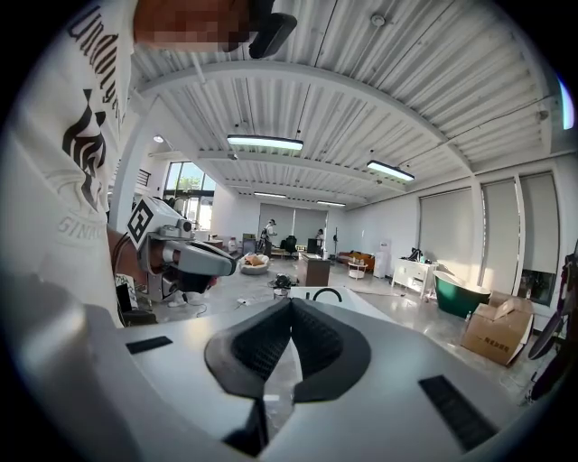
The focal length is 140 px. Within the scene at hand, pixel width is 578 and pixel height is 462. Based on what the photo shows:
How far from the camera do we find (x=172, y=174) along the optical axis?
20.733 ft

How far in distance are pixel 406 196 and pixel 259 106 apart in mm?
4597

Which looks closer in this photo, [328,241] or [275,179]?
[275,179]

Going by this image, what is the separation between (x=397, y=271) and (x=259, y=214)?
583.7 cm

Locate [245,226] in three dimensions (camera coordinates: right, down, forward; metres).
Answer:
(-2.226, -0.210, 6.340)

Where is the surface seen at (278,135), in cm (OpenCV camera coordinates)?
(-23.5, -172.7, 216.4)

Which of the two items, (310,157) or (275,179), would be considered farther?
(275,179)

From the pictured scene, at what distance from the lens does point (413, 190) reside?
3044 millimetres

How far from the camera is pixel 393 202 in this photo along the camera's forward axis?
13.313 feet

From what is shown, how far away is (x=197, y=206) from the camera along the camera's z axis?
648.1cm

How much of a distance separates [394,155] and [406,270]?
275.4cm

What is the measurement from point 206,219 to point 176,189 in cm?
283.8

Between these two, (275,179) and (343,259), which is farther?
(343,259)

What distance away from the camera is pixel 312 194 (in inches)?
209.56

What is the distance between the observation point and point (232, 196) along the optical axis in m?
6.19

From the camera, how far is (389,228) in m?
4.18

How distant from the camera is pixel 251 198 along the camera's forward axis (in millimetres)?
6337

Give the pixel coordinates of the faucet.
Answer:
(324, 293)
